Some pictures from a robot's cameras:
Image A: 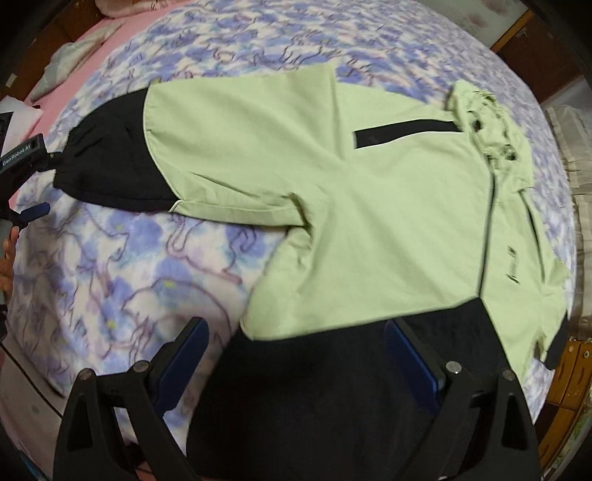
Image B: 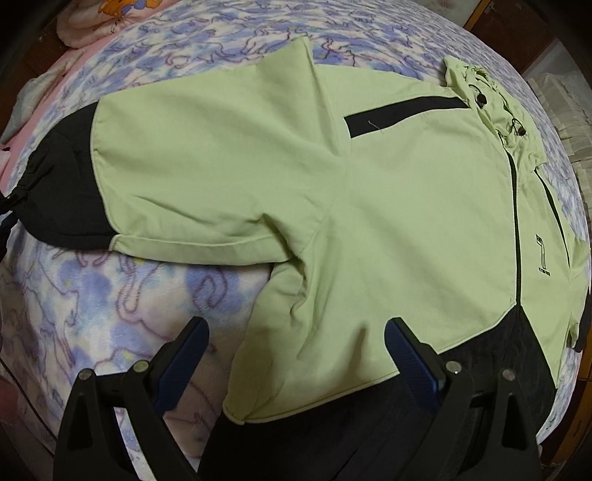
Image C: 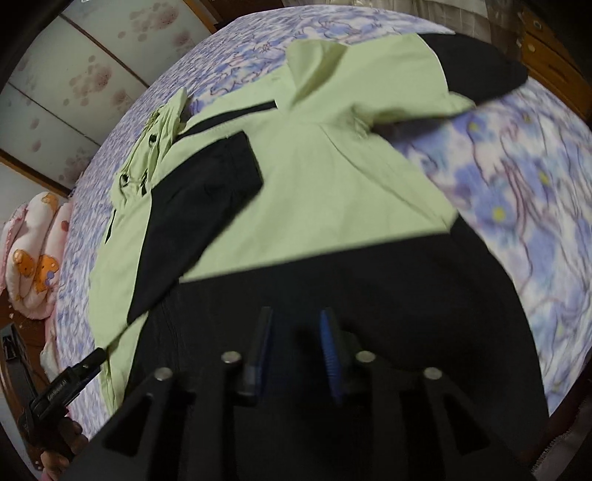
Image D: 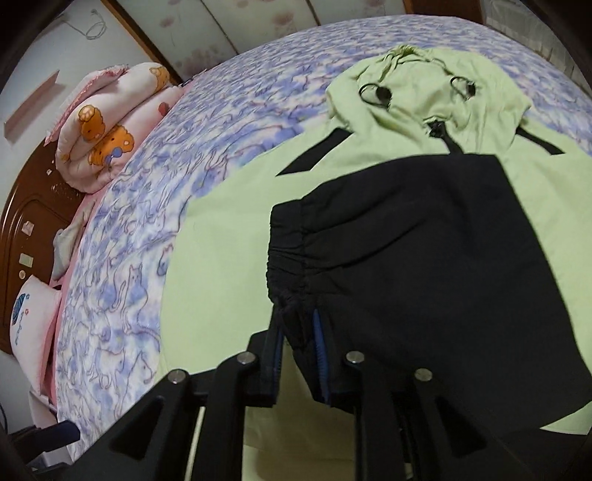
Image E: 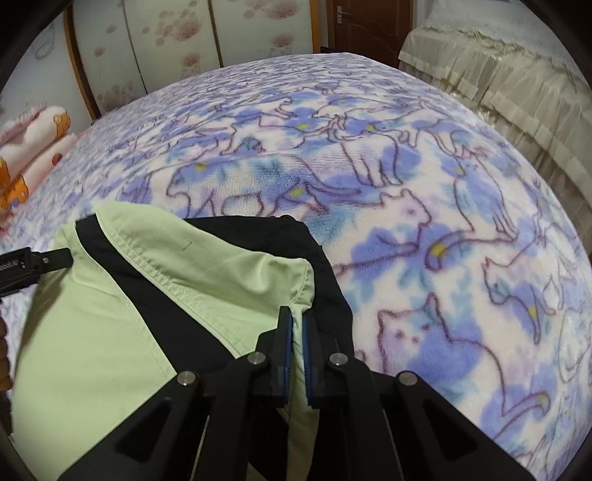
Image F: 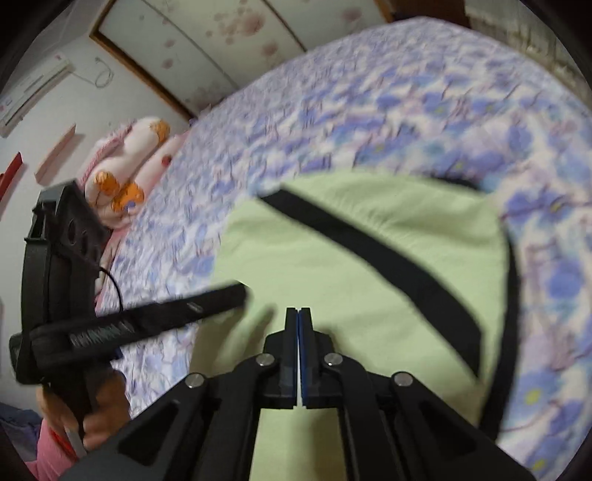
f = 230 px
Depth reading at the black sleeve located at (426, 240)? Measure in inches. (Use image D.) I'd estimate 4.8 in.
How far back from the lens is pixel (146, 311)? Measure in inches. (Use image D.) About 9.1 in from the camera.
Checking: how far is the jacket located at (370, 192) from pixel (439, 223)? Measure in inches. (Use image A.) approx 4.0 in
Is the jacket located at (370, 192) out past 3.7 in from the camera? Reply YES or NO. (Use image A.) YES
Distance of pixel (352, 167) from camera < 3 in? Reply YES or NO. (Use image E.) NO
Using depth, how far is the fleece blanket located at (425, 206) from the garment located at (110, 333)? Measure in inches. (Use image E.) My estimate is 9.4 in.
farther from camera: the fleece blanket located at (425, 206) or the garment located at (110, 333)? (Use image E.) The fleece blanket is deeper.
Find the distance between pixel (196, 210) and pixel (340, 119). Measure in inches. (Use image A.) My estimate is 7.8 in.
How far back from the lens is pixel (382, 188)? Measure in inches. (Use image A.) I'd estimate 9.1 in.
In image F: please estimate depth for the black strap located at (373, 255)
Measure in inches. About 6.4 in.
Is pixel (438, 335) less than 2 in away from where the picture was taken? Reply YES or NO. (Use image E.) NO
